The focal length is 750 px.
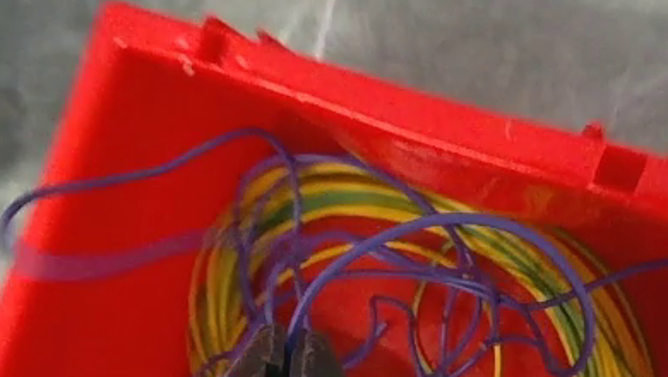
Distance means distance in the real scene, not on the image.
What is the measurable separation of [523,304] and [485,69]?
69mm

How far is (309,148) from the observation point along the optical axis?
0.726ft

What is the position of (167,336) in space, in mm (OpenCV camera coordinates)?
(-51, 45, 222)

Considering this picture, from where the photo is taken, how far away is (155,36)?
0.564 feet

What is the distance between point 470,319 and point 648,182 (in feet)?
0.290

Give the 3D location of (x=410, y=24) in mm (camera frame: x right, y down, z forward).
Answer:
(23, -49, 232)

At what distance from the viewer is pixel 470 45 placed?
22.3 cm

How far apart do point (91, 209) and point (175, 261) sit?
0.131 ft

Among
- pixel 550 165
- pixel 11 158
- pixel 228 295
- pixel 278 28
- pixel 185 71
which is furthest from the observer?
pixel 11 158

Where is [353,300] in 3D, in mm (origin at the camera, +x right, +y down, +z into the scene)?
(6, 34, 222)

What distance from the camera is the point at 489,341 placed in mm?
202

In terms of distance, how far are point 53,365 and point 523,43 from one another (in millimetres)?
156

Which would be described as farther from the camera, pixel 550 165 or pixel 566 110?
pixel 566 110

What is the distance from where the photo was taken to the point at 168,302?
21.9 cm

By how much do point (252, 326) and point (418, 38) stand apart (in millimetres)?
100

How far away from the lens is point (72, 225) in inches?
7.10

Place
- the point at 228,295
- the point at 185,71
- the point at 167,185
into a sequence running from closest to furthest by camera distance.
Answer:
the point at 185,71 < the point at 167,185 < the point at 228,295

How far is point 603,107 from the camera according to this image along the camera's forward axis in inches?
8.09

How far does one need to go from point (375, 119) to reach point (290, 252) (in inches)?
3.34

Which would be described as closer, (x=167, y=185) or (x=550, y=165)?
(x=550, y=165)

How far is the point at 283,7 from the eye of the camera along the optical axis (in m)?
0.251

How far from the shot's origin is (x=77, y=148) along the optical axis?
17.6cm

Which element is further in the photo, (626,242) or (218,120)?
(218,120)
